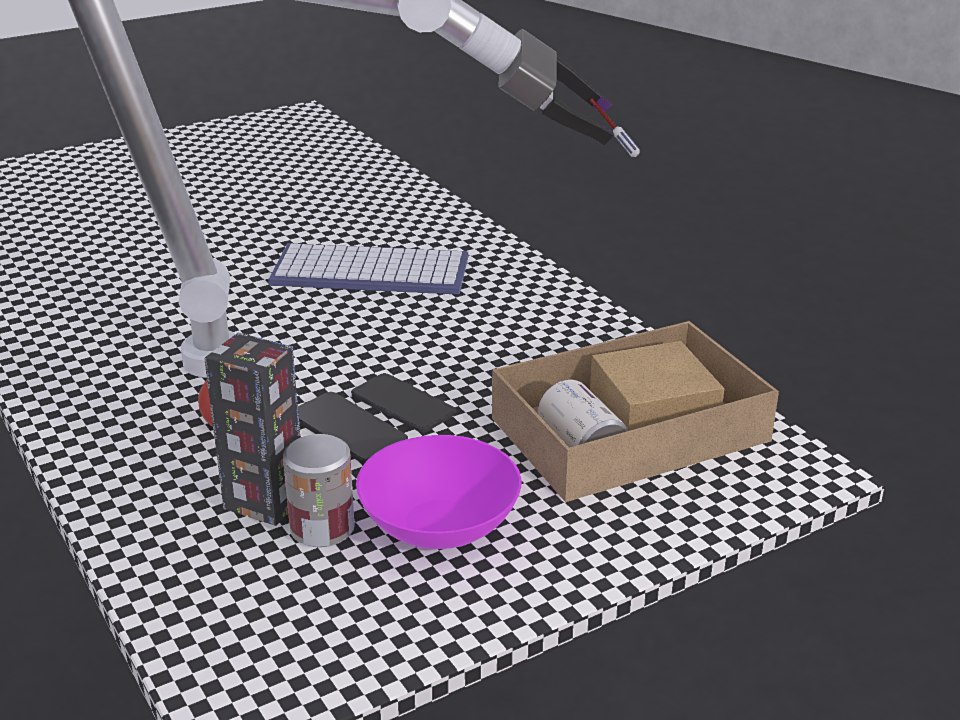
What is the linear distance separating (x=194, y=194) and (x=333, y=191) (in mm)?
251

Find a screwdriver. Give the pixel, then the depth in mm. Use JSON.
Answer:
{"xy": [619, 133], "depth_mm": 1653}

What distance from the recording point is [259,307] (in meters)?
1.909

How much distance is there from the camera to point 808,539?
2464 mm

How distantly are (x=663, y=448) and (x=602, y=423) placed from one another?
0.279 ft

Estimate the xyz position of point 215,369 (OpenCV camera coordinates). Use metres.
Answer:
(-0.289, 0.010, 1.374)

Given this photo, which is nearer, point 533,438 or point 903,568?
point 533,438

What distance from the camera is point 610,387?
1592 millimetres

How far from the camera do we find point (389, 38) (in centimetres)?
535.0

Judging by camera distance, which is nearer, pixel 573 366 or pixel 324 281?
pixel 573 366

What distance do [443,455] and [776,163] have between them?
115.34 inches

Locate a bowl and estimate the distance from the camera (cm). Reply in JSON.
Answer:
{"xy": [439, 490], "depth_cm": 150.0}

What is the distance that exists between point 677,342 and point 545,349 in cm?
21.6

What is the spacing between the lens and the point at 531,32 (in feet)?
17.817

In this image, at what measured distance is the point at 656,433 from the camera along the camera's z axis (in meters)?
1.506

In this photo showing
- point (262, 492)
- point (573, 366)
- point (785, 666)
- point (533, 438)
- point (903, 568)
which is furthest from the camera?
point (903, 568)

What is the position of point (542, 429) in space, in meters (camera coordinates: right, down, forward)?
(0.075, 0.083, 1.508)

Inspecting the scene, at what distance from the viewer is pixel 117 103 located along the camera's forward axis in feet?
5.051

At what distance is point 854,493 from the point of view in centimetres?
151.0
